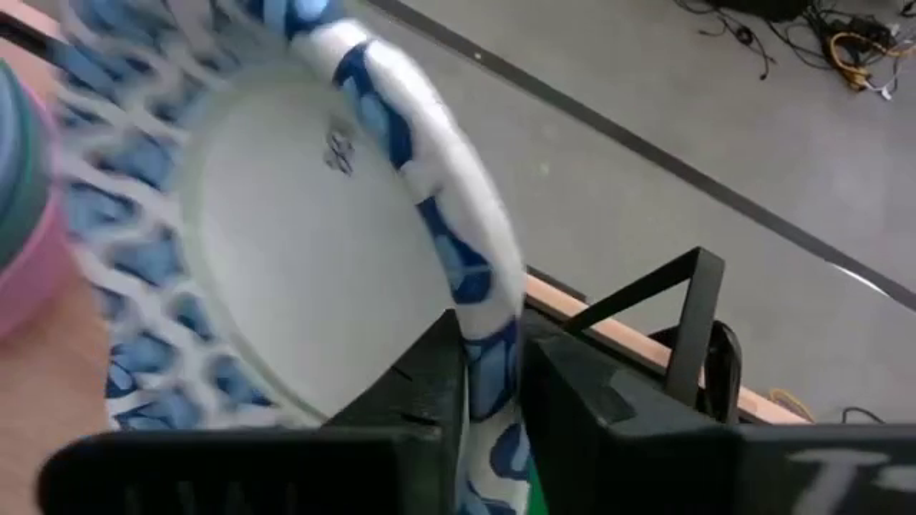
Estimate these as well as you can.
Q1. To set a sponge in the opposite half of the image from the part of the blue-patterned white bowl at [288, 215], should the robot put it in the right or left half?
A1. Right.

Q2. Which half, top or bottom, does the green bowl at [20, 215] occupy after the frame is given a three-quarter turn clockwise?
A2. Bottom.

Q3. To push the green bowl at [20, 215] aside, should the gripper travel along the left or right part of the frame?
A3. Left.

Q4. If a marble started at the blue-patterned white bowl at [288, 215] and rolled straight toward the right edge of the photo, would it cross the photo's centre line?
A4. Yes.

